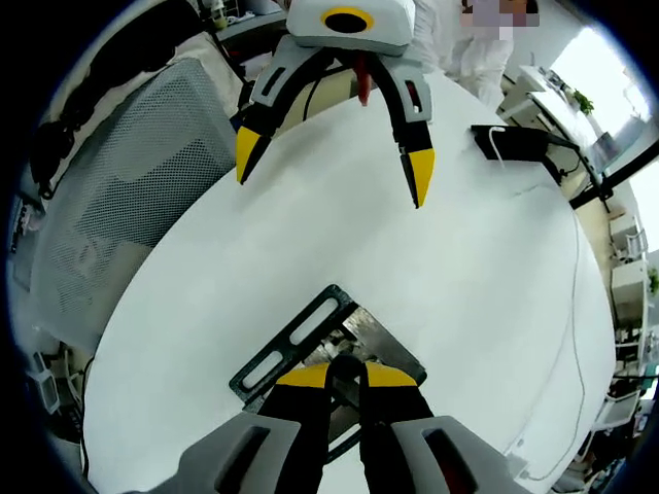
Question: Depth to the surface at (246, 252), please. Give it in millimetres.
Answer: 205

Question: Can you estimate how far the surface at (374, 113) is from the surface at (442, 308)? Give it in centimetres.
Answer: 27.6

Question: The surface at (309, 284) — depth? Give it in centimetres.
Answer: 20.3

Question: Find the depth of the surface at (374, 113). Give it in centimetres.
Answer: 26.3

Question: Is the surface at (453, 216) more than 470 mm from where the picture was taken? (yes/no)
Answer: No.

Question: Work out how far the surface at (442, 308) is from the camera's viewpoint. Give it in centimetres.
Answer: 20.8

